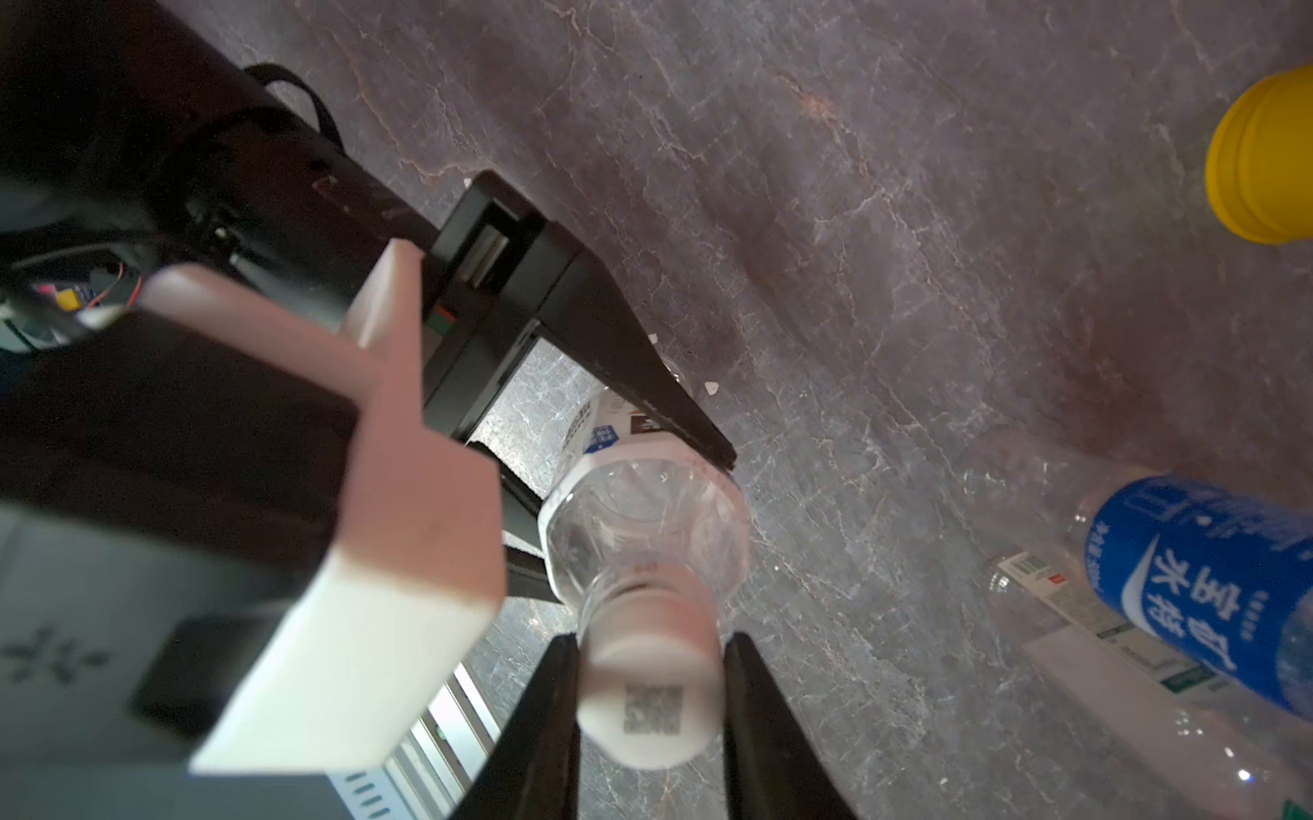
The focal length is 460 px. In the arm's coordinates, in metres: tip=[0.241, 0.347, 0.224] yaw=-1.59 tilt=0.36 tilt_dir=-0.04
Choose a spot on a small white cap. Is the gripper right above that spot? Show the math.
Small white cap: at (652, 711)
Going straight down, the gripper lands at: (651, 664)
Offset right in the picture ≈ 0.000 m
Offset up in the picture ≈ -0.001 m
Picture right, in the arm's axes = (cos(yaw), sin(yaw)) = (cos(-1.59), sin(-1.59)) = (-0.019, -1.000)
Picture up, in the arm's axes = (-sin(yaw), cos(yaw)) = (1.000, -0.019)
Move = offset right · picture right + offset up · picture up = 0.000 · (-0.019, -1.000) + (-0.001) · (1.000, -0.019) = (-0.001, 0.000) m
Goal = tip + move = (0.241, 0.347) + (-0.001, 0.000) = (0.240, 0.347) m
Distance to move = √((-0.001)² + 0.000²) = 0.001 m
Lined up (within 0.02 m)? 0.001 < 0.02, so yes
